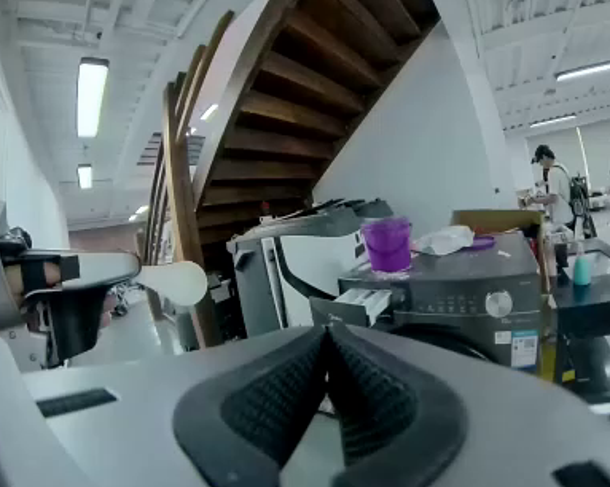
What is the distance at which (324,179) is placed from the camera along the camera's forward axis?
242.6 centimetres

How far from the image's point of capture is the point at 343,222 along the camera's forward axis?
114.9 cm

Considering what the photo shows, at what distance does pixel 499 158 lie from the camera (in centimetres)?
165.8

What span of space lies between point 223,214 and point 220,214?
1.24 inches

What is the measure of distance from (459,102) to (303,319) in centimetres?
193.0

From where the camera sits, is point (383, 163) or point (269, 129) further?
point (383, 163)

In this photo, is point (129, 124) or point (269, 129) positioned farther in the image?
point (129, 124)

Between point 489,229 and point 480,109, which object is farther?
point 480,109

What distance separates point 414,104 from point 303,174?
124.4 centimetres

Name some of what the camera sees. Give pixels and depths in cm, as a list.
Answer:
- drawer (357,307): 64.5 cm

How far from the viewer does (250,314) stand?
4.309 ft

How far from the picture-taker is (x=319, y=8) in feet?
3.252

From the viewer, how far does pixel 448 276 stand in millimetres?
579

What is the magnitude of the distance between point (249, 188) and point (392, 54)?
1.696 metres

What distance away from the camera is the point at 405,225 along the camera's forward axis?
0.728 metres

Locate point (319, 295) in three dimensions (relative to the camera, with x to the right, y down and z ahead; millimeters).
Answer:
(62, 235, 1086)

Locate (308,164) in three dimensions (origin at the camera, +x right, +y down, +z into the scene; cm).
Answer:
(2.4, -80.7, 237.0)

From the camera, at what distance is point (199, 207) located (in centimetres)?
180.3
